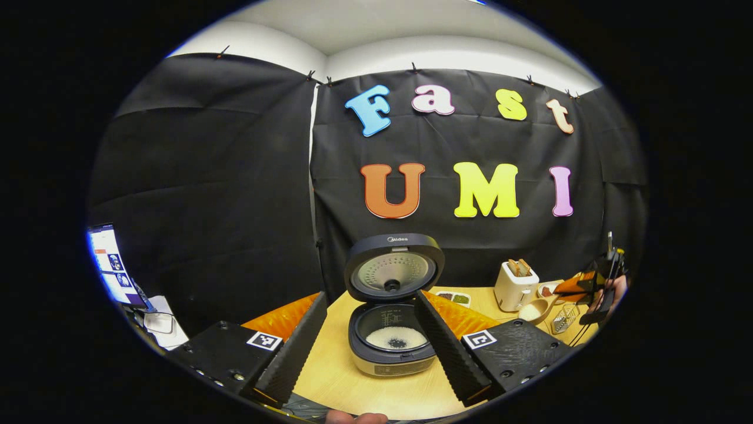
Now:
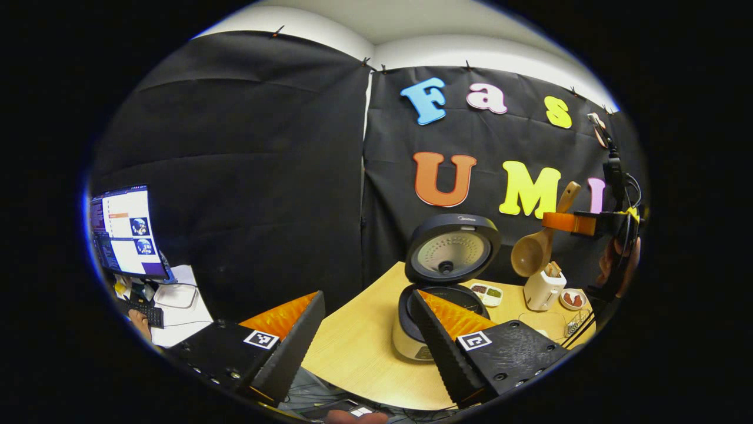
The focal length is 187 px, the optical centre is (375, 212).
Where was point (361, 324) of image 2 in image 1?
[323, 344]
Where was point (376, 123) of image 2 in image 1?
[322, 139]
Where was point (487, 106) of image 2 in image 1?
[433, 108]
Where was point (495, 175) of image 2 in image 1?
[447, 179]
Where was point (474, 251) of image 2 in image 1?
[418, 267]
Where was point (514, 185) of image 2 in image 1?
[468, 187]
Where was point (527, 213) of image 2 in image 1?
[485, 213]
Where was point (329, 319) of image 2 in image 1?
hidden
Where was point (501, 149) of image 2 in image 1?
[451, 152]
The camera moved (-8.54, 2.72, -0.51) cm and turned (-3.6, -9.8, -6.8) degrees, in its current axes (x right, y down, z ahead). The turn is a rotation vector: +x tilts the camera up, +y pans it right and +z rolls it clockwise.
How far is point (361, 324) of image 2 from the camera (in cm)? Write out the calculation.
Match in image 1: (323, 344)
Lens distortion: too large to triangulate
Depth by eye ≈ 45.0 cm
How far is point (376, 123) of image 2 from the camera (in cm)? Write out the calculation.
Match in image 1: (322, 139)
Lens distortion: too large to triangulate
Depth by eye ≈ 100.4 cm
